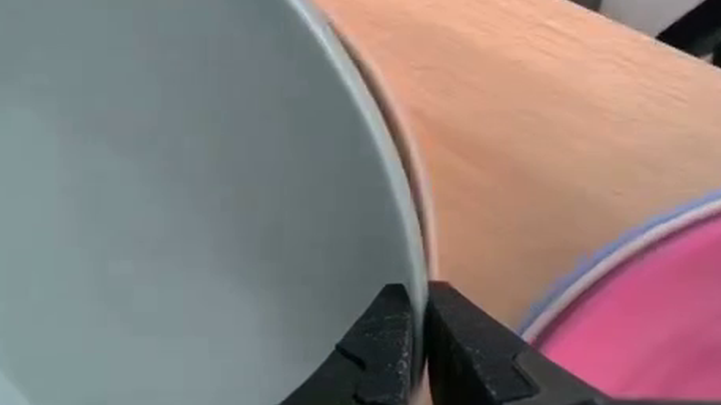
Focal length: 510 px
The segment joining the magenta plate seen at (709, 297) and pixel (683, 73) has a length of 2.6 inches.
Depth comparison of pixel (552, 227) and pixel (332, 93): the farther is pixel (552, 227).
Between pixel (59, 70) and pixel (188, 19), the greater distance from the camera belongs to pixel (59, 70).
The straight-line distance between pixel (519, 391) and pixel (332, 93) is 2.7 inches.
